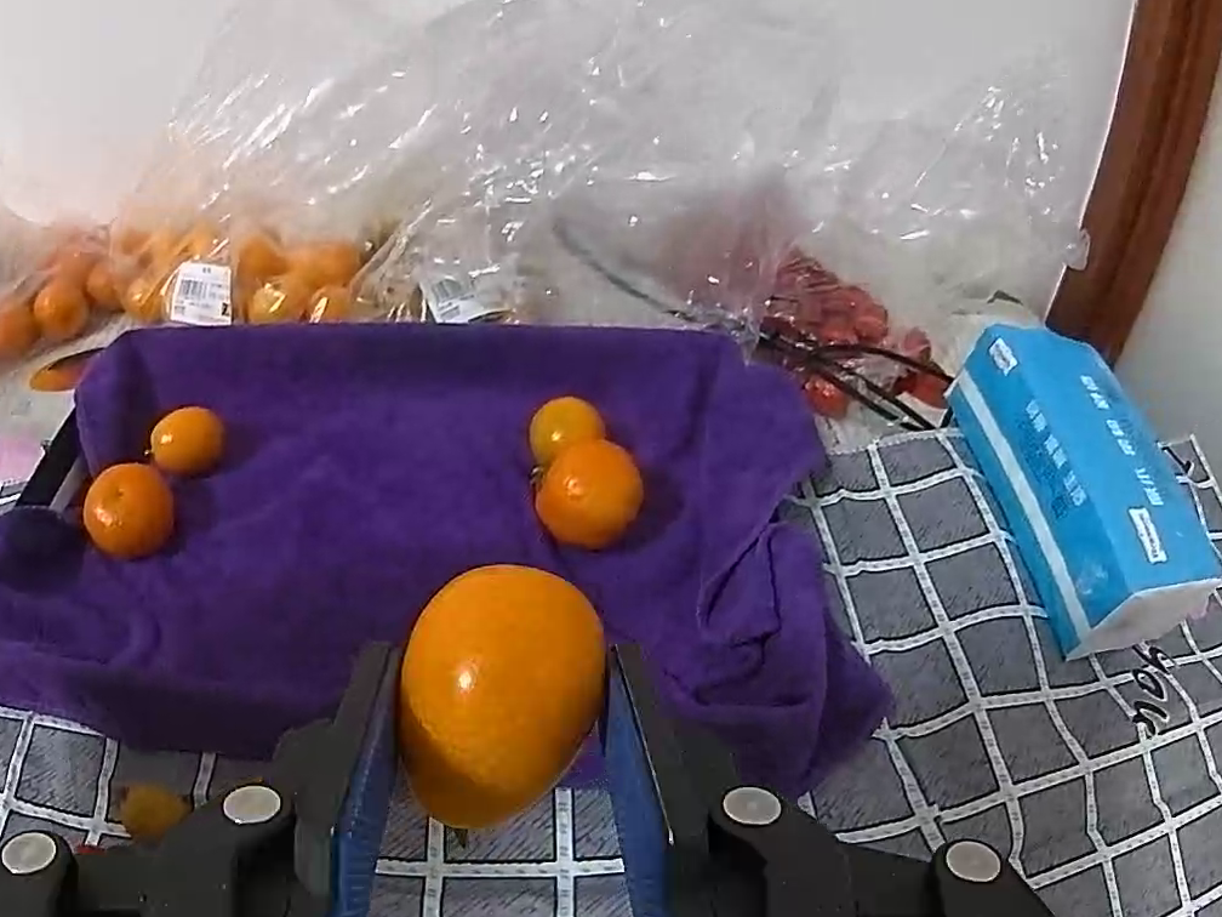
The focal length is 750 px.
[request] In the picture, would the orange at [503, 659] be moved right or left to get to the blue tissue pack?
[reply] right
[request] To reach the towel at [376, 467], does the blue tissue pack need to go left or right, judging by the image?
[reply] left
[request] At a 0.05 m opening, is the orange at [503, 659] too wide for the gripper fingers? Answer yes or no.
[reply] no
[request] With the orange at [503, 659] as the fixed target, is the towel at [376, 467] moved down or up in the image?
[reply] down
